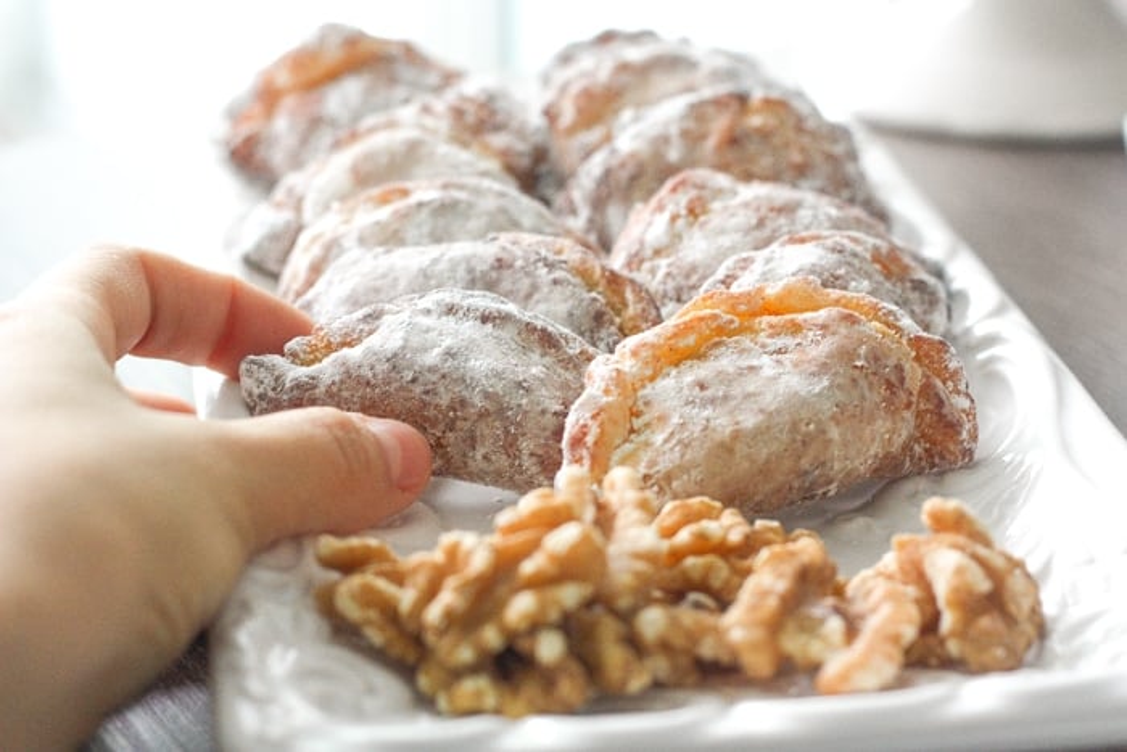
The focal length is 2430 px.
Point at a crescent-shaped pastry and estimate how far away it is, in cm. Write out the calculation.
Position in the image: (773, 398)
Edge pixels: (570, 414), (966, 388)
Apparent size = √((966 - 570)² + (414 - 388)²) = 397 px
True size ≈ 7.3 cm
Distance = focal length · true size / apparent size = 2430 · 7.3 / 397 = 44.7 cm
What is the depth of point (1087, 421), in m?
0.477
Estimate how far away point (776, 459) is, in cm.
43.8
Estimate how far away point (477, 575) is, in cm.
38.5
